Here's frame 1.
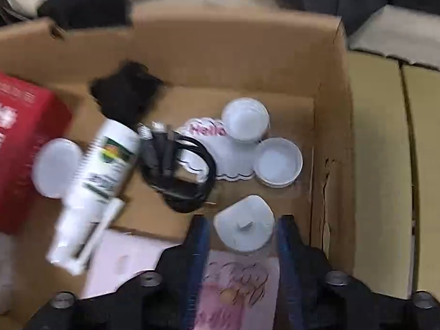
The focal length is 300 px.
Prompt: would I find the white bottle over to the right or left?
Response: Left.

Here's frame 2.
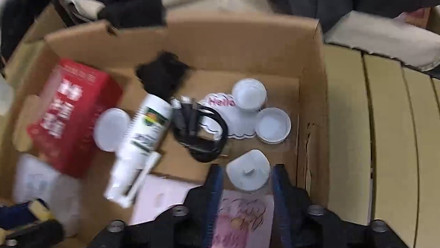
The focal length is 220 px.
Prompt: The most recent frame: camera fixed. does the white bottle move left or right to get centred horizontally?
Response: Right.

